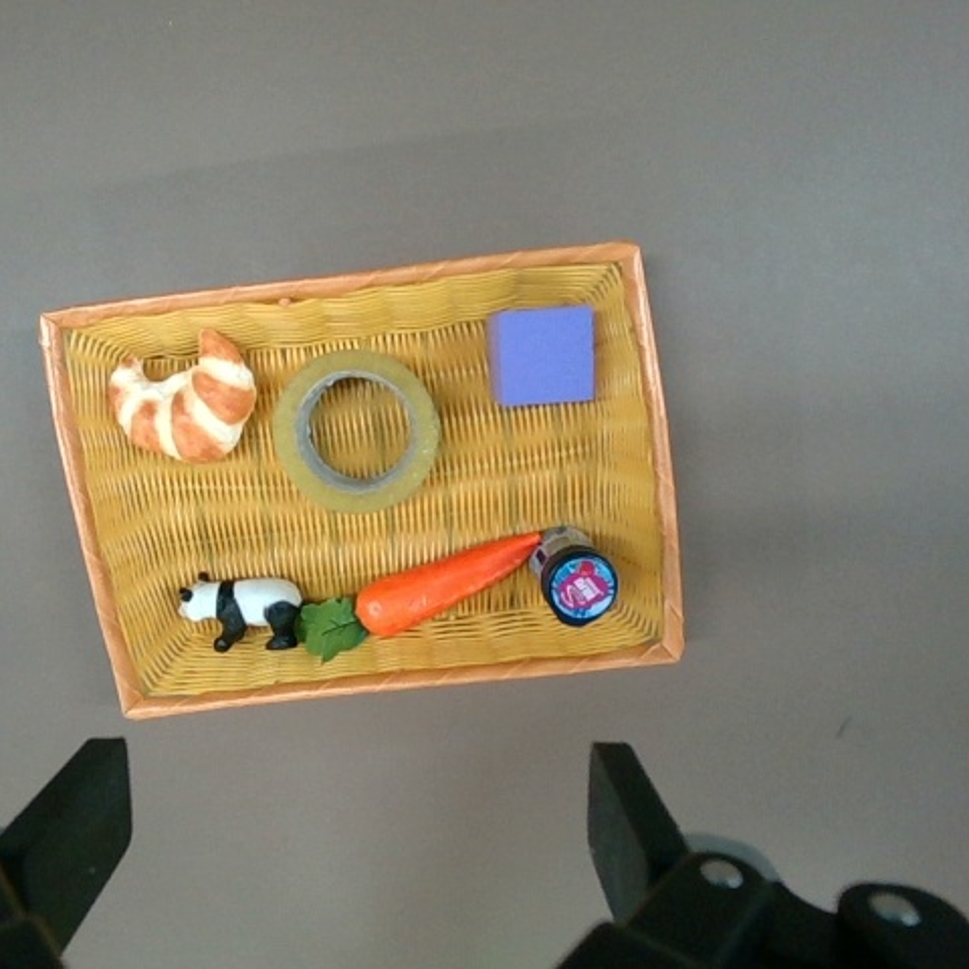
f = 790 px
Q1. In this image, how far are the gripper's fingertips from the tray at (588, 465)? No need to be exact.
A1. Approximately 44 cm.

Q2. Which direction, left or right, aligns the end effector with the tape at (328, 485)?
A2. Left, as far as I can tell.

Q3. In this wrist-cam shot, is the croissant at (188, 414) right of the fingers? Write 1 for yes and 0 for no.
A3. 0

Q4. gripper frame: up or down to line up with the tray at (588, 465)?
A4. It's up in the gripper's frame.

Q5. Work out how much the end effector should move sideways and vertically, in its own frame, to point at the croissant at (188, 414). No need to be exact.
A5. Shift 14 cm left and 8 cm up.

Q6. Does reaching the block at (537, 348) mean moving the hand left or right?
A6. I'd say right.

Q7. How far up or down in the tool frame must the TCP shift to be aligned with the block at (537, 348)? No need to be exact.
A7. You'd move 13 cm up.

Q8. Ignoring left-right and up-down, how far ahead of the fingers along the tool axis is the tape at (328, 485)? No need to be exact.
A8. Approx. 37 cm.

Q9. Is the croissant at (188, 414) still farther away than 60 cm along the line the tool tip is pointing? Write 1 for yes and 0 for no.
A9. 0

